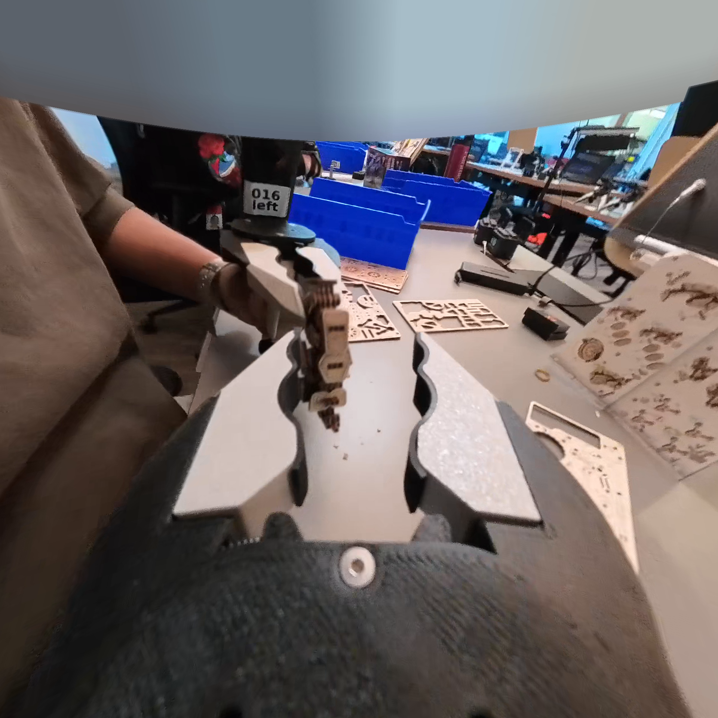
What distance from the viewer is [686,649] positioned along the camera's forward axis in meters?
0.181

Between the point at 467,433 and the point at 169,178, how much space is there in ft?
4.119

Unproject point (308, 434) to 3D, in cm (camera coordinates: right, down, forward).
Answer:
(-4.4, 6.7, 26.5)

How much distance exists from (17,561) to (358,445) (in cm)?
20.3

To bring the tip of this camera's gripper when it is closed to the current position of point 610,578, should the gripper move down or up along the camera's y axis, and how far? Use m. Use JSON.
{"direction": "down", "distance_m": 0.052}

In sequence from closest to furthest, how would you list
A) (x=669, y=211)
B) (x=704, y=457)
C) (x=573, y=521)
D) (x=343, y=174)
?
(x=573, y=521) → (x=704, y=457) → (x=669, y=211) → (x=343, y=174)

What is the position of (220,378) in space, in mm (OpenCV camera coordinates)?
(-140, 19, 304)

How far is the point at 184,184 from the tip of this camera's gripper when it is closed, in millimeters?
1135

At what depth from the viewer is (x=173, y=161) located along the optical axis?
0.944m

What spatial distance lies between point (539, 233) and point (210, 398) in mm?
3130

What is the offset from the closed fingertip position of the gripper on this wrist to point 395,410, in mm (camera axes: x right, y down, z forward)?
(37, 66, 150)

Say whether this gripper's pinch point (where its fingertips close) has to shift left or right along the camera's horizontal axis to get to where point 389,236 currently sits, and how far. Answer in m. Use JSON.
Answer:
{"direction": "right", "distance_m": 0.056}

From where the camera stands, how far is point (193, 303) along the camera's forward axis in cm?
168.6

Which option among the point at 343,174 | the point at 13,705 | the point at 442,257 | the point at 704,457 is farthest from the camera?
the point at 343,174

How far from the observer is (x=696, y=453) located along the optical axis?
275 millimetres

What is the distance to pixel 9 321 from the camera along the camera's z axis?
0.509ft

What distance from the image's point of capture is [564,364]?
379 millimetres

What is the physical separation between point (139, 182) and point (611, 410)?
54.16 inches

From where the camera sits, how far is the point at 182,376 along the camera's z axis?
126.0cm

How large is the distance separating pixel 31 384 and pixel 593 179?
3354 millimetres

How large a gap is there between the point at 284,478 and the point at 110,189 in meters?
0.436

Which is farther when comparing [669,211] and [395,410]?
[669,211]

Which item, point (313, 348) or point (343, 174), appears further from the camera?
point (343, 174)

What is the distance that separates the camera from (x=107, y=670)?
0.130ft

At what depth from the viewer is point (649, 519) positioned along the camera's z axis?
0.245 meters

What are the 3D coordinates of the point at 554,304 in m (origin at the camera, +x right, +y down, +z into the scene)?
(0.371, -0.103, 0.573)
